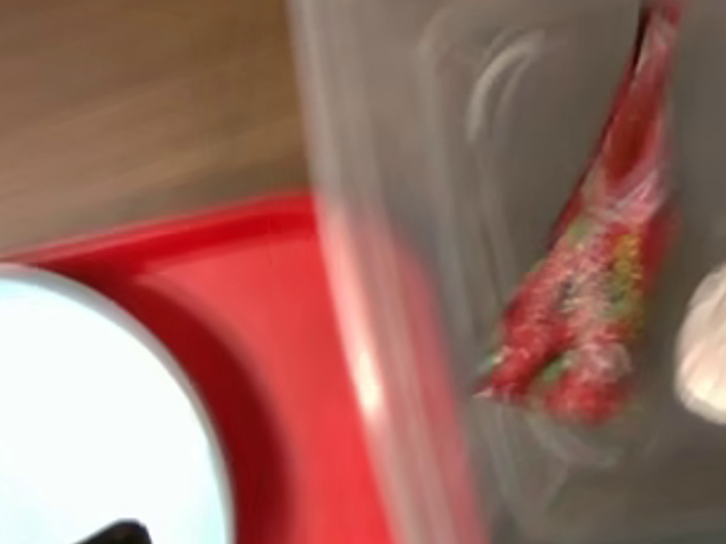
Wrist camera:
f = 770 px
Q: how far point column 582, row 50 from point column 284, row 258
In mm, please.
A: 126 mm.
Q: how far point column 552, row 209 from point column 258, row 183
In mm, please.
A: 107 mm.
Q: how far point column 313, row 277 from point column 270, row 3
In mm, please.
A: 99 mm.
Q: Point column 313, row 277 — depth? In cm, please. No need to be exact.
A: 28 cm.
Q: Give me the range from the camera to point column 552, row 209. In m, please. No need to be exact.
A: 0.25 m.
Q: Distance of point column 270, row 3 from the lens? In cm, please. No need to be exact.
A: 28 cm.
